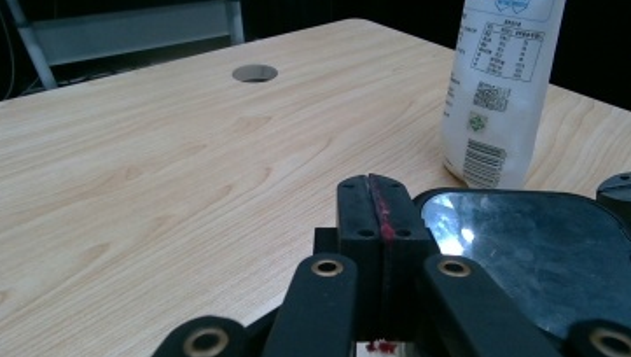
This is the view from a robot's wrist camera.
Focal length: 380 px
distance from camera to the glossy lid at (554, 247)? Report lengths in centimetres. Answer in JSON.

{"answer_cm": 9.3}

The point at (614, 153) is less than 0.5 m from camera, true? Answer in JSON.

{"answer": true}

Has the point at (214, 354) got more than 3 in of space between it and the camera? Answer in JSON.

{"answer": false}

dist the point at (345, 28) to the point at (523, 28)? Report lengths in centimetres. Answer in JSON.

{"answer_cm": 38.1}

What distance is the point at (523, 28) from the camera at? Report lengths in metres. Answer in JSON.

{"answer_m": 0.201}

